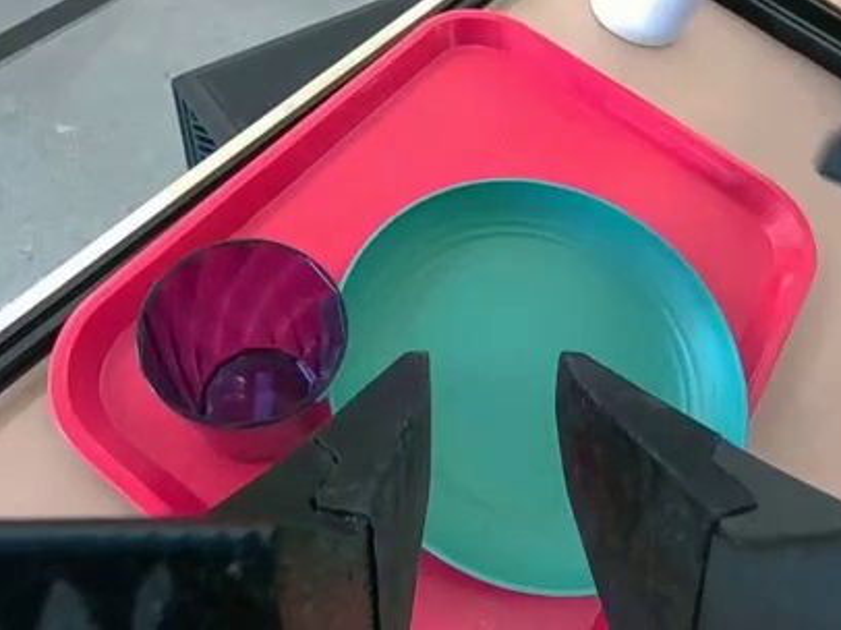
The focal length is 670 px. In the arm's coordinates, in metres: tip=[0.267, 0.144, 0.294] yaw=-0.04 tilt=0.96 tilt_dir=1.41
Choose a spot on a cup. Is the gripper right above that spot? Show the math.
Cup: at (243, 318)
Spot straight below the gripper: (360, 612)
Gap right in the picture ≈ -0.078 m
Gap up in the picture ≈ 0.136 m
Picture right, in the arm's axes = (cos(yaw), sin(yaw)) = (cos(-0.04), sin(-0.04)) = (0.999, -0.040)
Picture up, in the arm's axes = (-sin(yaw), cos(yaw)) = (0.040, 0.999)
Move = gap right * picture right + gap up * picture up = -0.078 * (0.999, -0.040) + 0.136 * (0.040, 0.999) = (-0.072, 0.139) m
Goal = tip + move = (0.267, 0.144) + (-0.072, 0.139) = (0.195, 0.283) m
Length of the move = sqrt((-0.072)^2 + 0.139^2) = 0.157 m
Lined up (within 0.02 m)? 0.157 >= 0.02, so no
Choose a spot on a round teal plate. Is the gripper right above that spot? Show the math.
Round teal plate: at (514, 274)
Spot straight below the gripper: (360, 612)
Gap right in the picture ≈ 0.089 m
Gap up in the picture ≈ 0.203 m
Picture right, in the arm's axes = (cos(yaw), sin(yaw)) = (cos(-0.04), sin(-0.04)) = (0.999, -0.040)
Picture up, in the arm's axes = (-sin(yaw), cos(yaw)) = (0.040, 0.999)
Move = gap right * picture right + gap up * picture up = 0.089 * (0.999, -0.040) + 0.203 * (0.040, 0.999) = (0.097, 0.199) m
Goal = tip + move = (0.267, 0.144) + (0.097, 0.199) = (0.364, 0.343) m
Length of the move = sqrt(0.097^2 + 0.199^2) = 0.221 m
Lined up (within 0.02 m)? 0.221 >= 0.02, so no
